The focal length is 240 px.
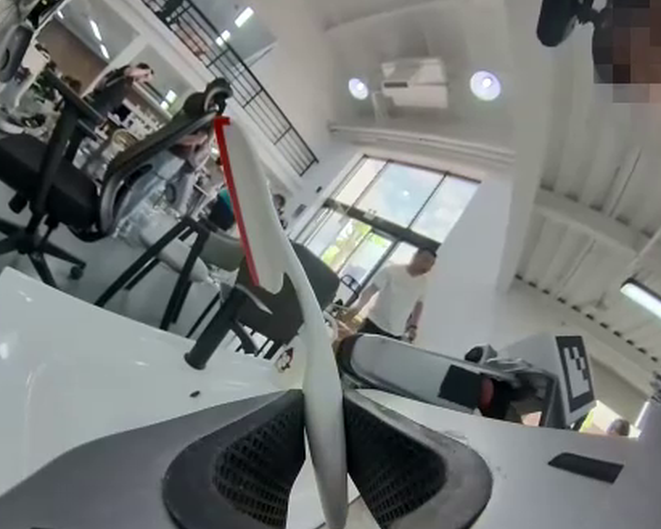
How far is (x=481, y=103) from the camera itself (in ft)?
12.803

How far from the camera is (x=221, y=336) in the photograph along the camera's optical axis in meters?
0.413

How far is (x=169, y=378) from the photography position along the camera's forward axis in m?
0.335

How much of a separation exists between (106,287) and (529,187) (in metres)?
2.904

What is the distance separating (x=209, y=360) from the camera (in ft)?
1.439

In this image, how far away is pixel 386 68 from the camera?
14.022 feet

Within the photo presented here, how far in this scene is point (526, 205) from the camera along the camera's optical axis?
5.736 ft

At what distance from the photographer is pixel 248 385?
1.573ft

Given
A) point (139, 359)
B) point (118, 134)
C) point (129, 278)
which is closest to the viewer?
point (139, 359)

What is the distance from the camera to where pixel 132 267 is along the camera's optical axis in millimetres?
782

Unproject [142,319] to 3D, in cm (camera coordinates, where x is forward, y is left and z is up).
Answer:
(106.9, 99.1, -28.7)

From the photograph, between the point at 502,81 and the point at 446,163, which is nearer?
the point at 502,81

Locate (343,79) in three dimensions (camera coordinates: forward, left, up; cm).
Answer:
(570.2, -39.4, 498.2)

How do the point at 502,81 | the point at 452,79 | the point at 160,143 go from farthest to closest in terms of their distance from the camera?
the point at 452,79 → the point at 502,81 → the point at 160,143

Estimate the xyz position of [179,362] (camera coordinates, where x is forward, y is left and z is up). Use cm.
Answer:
(37.5, 27.1, -17.7)

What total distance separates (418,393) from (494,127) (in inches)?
230.29

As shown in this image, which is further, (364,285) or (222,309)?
(364,285)

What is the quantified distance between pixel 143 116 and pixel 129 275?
5.162 meters

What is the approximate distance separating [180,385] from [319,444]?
0.383 m

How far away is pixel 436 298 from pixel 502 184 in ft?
8.105

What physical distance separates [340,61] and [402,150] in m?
2.906

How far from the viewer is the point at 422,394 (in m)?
0.117

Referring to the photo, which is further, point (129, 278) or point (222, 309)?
point (129, 278)
